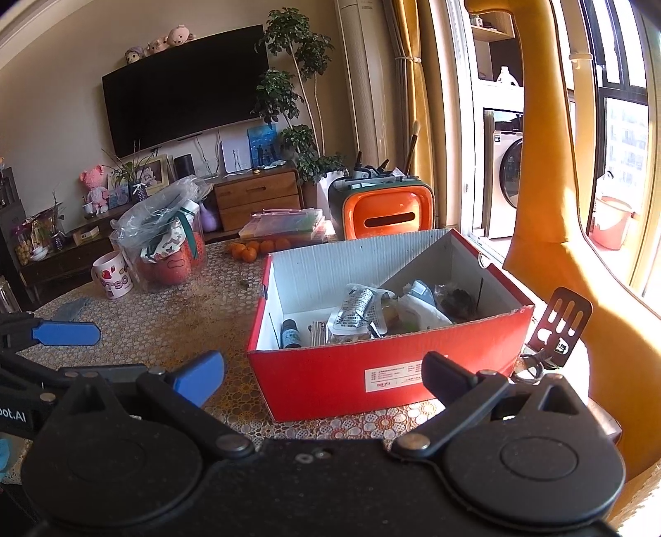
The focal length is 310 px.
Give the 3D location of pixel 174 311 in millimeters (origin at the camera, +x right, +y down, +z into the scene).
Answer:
(-286, 56, 539)

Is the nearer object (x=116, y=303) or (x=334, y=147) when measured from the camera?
(x=116, y=303)

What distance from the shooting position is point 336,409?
0.987ft

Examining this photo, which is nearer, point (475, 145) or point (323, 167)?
point (475, 145)

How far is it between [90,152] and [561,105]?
2.681m

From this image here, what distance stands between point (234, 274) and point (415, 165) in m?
1.335

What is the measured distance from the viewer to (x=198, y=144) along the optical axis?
6.210 ft

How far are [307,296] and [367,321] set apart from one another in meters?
0.133

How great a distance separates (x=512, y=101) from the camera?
4.522 ft

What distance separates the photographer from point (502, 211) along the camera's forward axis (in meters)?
1.671

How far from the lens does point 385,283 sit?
0.467 metres

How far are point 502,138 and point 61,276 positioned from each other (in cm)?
323.0

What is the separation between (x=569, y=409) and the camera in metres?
0.062

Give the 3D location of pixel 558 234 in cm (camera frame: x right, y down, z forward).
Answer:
(50.8, -10.3, 52.2)

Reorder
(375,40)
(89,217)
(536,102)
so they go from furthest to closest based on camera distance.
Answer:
(89,217) → (375,40) → (536,102)

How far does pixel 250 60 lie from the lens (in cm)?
156.6

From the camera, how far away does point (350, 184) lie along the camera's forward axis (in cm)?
55.6

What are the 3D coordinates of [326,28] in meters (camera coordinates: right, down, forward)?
(0.016, -1.591, 1.447)

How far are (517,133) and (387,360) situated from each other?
6.129 ft

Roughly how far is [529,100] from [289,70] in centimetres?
160.8

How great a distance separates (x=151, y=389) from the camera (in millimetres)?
73

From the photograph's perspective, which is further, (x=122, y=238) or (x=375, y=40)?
(x=375, y=40)

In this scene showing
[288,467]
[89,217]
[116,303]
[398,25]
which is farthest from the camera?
[89,217]
